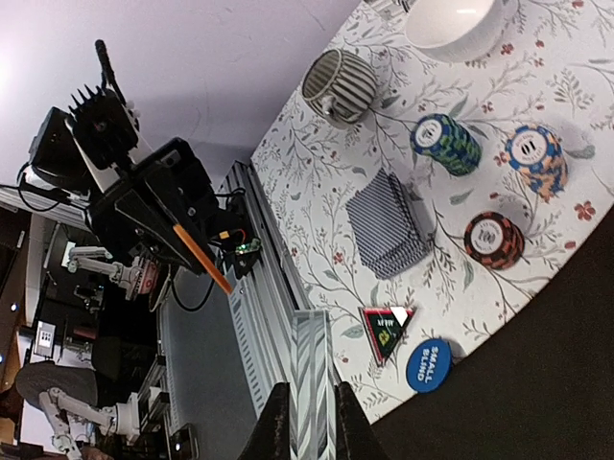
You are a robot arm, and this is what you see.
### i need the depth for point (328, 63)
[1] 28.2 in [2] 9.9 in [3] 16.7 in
3

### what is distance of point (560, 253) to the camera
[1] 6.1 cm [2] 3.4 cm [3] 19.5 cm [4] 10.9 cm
3

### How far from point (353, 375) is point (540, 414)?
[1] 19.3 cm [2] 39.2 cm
1

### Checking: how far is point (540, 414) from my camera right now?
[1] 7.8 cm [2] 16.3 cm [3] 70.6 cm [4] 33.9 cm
2

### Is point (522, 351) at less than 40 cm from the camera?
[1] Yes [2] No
1

